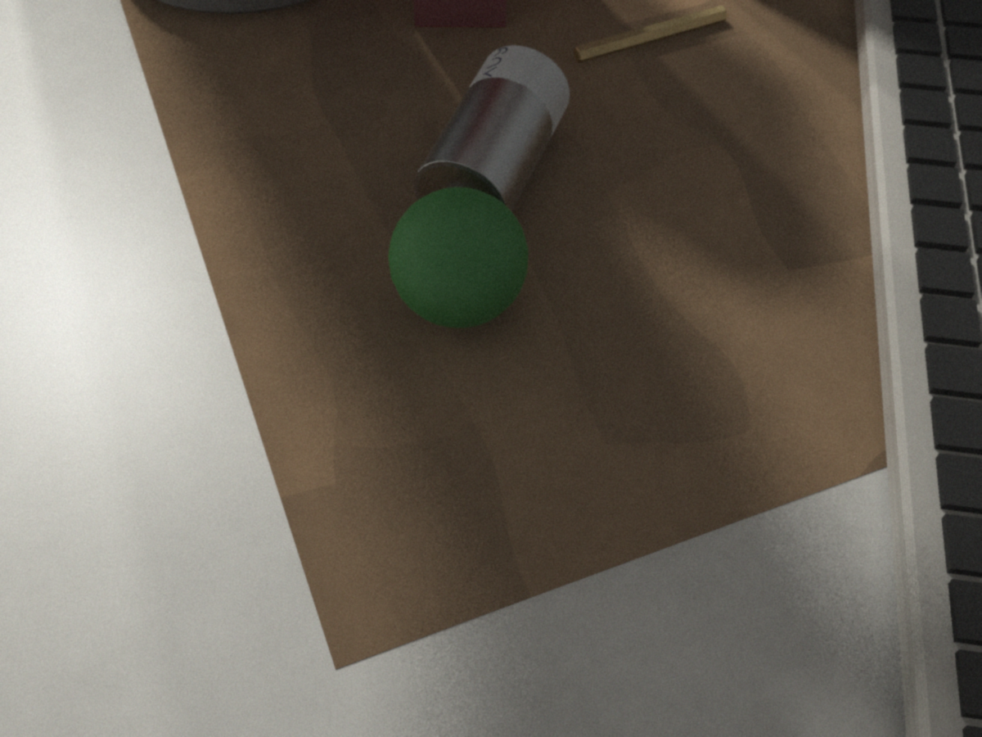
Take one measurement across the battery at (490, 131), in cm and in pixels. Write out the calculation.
Actual size ≈ 3.2 cm
Edges: (454, 112), (539, 158)
Apparent size = √((539 - 454)² + (158 - 112)²) = 97 px
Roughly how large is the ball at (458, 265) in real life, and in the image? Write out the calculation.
Actual size ≈ 4.1 cm
Edges: (458, 187), (458, 327)
Apparent size = 327 - 187 = 140 px
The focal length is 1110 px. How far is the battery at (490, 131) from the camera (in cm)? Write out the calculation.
Depth = focal length × actual size / apparent size = 1110 × 3.2 / 97 = 36.6 cm
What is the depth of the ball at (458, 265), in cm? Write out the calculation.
Depth = focal length × actual size / apparent size = 1110 × 4.1 / 140 = 32.5 cm
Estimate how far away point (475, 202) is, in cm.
32.7
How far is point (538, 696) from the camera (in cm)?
28.5
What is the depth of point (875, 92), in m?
0.399
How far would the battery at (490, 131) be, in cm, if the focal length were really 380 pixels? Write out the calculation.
Depth = focal length × actual size / apparent size = 380 × 3.2 / 97 = 12.5 cm
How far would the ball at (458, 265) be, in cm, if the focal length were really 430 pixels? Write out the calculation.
Depth = focal length × actual size / apparent size = 430 × 4.1 / 140 = 12.6 cm
